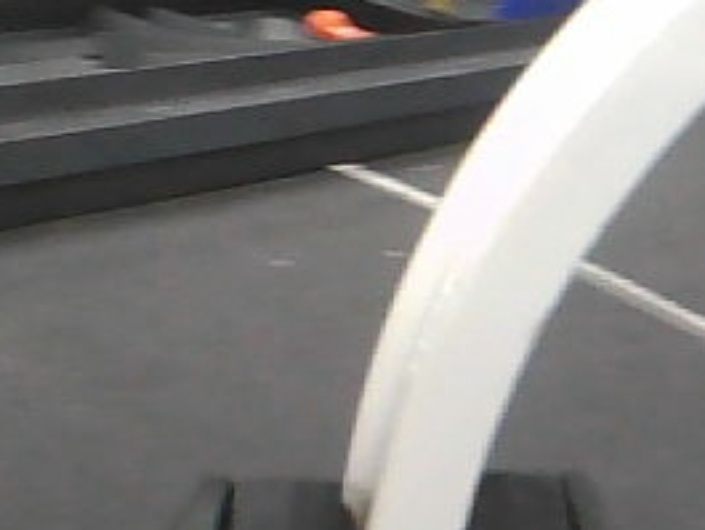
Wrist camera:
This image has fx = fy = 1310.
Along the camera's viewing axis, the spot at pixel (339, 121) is 1.288 metres out.
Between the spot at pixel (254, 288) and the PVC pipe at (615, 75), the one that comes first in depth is the PVC pipe at (615, 75).
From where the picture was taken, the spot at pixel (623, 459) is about 0.809 metres away.
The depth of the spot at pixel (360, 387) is 0.868 metres.
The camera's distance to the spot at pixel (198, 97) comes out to 1.220 metres.
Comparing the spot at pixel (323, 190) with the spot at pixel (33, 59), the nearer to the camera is the spot at pixel (323, 190).
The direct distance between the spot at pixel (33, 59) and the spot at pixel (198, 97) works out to 0.513 metres.
